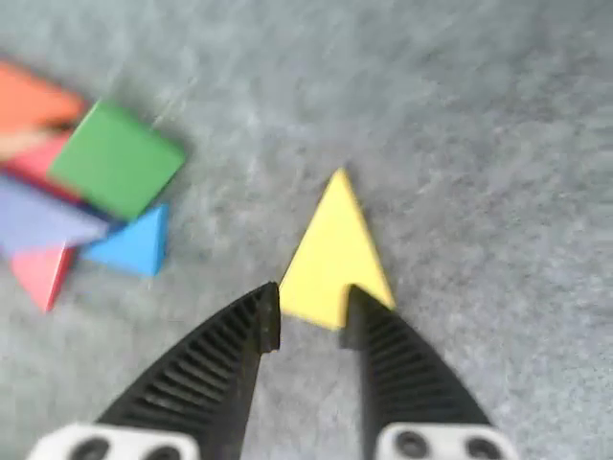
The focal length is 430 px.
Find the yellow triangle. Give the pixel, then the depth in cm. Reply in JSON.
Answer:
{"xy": [334, 253], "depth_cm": 18.7}

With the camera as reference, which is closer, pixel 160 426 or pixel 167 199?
pixel 160 426

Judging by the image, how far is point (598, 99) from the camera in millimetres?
162

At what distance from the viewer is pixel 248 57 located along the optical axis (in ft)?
0.523

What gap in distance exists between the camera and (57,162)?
6.29 inches

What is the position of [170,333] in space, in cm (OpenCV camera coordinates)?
(-6.3, 5.2, 21.1)

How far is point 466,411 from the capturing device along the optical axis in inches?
3.22

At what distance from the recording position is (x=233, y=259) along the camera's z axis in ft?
0.636

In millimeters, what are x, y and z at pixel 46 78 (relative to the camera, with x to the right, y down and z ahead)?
(-96, -55, 165)

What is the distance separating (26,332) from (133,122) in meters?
0.127

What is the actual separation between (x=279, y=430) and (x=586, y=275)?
170mm

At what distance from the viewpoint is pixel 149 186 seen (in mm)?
171

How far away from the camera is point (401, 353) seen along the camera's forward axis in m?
0.101

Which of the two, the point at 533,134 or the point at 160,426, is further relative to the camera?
the point at 533,134

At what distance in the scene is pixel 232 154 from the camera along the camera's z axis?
0.174m

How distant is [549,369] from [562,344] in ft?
0.051

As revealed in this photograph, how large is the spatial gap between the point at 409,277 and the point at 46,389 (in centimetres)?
19.5

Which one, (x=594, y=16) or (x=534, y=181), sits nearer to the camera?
(x=594, y=16)
